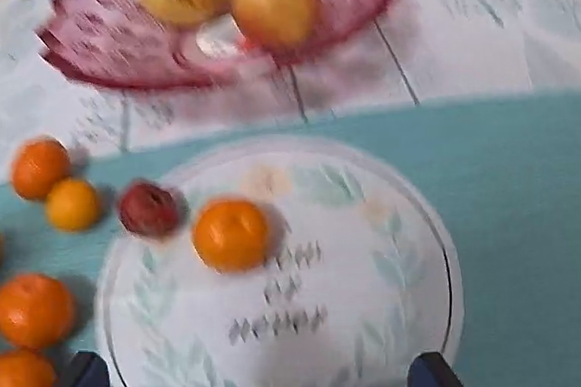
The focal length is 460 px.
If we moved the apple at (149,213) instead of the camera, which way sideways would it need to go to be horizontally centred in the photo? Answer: right
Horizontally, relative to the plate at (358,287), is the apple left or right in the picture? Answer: left
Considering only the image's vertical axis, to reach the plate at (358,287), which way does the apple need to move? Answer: down
